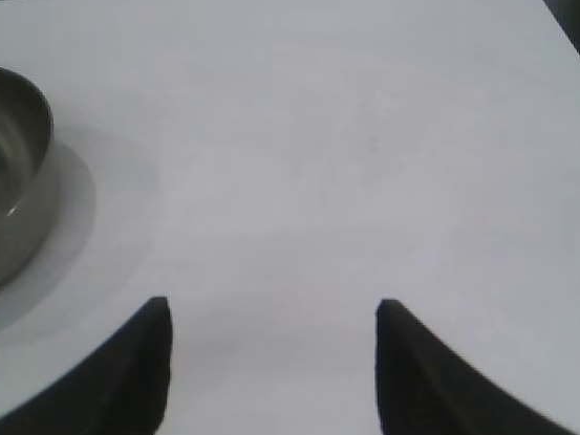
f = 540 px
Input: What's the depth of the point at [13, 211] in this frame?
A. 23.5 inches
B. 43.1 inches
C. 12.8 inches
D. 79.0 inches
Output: C
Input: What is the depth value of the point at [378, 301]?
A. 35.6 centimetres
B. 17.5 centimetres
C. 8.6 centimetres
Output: A
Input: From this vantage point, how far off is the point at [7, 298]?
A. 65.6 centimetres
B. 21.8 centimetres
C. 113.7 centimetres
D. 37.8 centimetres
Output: D
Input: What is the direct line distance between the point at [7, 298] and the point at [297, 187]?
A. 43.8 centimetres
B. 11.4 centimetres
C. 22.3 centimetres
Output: C
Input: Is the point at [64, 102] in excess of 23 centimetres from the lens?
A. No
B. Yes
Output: B
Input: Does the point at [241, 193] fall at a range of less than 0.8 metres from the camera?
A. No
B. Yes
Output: B
